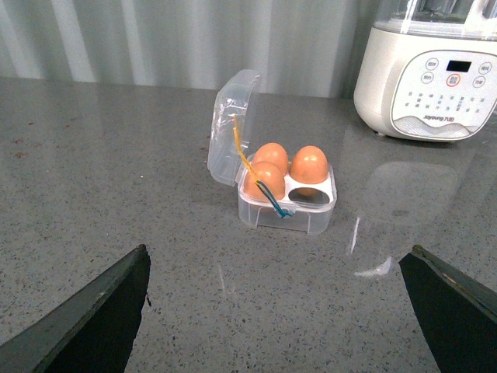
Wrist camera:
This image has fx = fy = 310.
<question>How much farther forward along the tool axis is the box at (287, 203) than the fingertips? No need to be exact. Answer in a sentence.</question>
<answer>Along the tool axis, the box at (287, 203) sits beyond the tool tip by 0.17m.</answer>
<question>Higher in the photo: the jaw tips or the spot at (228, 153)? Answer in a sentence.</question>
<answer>The spot at (228, 153) is higher in the photo.</answer>
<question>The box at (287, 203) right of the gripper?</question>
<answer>yes</answer>
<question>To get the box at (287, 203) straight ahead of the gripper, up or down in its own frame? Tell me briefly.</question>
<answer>Move down.</answer>
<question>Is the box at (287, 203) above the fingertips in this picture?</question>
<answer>Yes.</answer>
